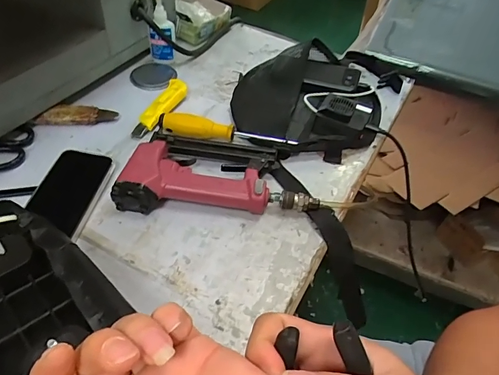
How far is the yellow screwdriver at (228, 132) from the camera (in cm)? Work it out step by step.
Edge pixels: (160, 121), (285, 139)
Physical span parallel to the image plane ~ 19.0 cm
Apparent span = sqrt((285 - 160)**2 + (139 - 121)**2) = 126 px
Focal length ~ 390 px
Distance = focal length * physical span / apparent span = 390 * 19.0 / 126 = 58.8 cm
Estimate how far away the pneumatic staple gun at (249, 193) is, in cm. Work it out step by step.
Edge pixels: (112, 200), (320, 201)
Physical span parallel to the image plane ~ 28.1 cm
Apparent span = sqrt((320 - 112)**2 + (201 - 200)**2) = 208 px
Distance = focal length * physical span / apparent span = 390 * 28.1 / 208 = 52.7 cm
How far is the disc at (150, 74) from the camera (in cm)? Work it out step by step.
Edge pixels: (129, 76), (177, 76)
Physical span parallel to the image plane ~ 8.6 cm
Apparent span = 177 - 129 = 48 px
Distance = focal length * physical span / apparent span = 390 * 8.6 / 48 = 69.9 cm
